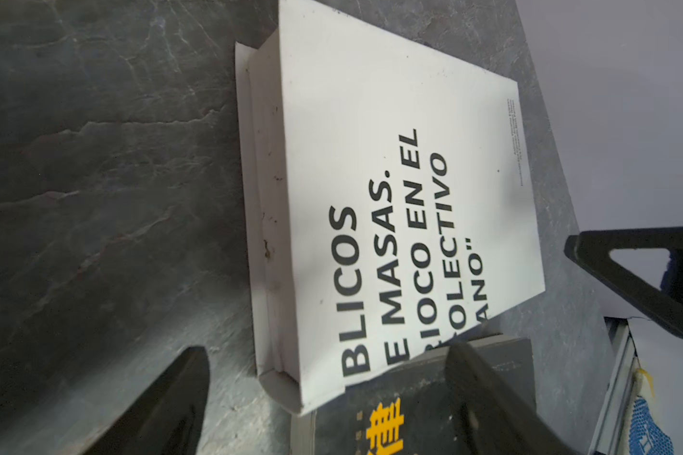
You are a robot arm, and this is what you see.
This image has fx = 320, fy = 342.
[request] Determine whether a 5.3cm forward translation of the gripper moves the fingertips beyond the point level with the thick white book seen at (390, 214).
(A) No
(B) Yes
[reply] A
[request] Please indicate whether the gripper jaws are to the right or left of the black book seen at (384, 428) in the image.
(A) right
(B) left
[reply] B
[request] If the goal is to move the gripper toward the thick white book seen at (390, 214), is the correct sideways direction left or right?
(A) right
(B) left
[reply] A
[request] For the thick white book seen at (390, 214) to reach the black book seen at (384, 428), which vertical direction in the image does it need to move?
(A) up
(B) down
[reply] B
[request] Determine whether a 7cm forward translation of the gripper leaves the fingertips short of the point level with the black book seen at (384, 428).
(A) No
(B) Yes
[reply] A
